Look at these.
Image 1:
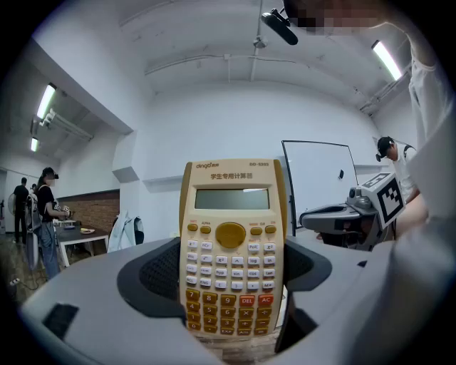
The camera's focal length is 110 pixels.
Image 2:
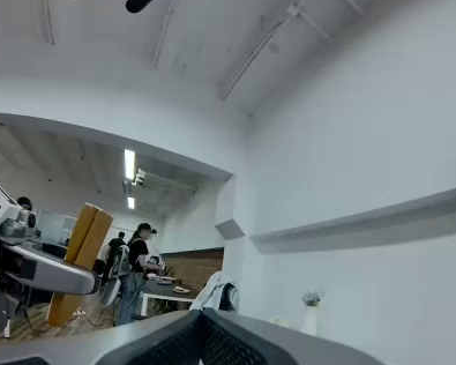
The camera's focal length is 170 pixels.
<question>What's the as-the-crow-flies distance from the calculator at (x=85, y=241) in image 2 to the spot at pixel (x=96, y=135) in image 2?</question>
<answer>6.0 feet</answer>
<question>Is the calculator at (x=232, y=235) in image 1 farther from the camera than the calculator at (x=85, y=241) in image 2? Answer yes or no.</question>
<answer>No</answer>
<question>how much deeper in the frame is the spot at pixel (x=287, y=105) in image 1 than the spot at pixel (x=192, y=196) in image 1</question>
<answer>4.0 feet</answer>
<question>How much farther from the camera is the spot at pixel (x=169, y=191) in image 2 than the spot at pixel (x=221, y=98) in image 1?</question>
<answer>12.0 feet</answer>
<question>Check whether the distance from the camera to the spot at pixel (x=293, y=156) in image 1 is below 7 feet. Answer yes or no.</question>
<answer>Yes</answer>
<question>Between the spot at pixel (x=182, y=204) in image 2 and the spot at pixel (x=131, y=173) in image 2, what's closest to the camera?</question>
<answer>The spot at pixel (x=131, y=173) in image 2</answer>
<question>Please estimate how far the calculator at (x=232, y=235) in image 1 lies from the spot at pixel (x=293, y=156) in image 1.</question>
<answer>3.8 feet</answer>
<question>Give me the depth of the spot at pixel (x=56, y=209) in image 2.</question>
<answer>14.1 feet</answer>
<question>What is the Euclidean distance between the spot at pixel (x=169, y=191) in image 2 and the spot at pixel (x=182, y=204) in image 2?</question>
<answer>2.1 feet</answer>
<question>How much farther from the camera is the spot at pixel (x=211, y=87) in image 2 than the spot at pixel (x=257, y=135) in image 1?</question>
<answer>3.6 feet</answer>
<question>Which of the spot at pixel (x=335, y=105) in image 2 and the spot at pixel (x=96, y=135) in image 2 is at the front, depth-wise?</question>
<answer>The spot at pixel (x=335, y=105) in image 2</answer>
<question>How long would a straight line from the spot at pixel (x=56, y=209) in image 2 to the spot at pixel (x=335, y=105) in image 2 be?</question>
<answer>24.1 feet</answer>
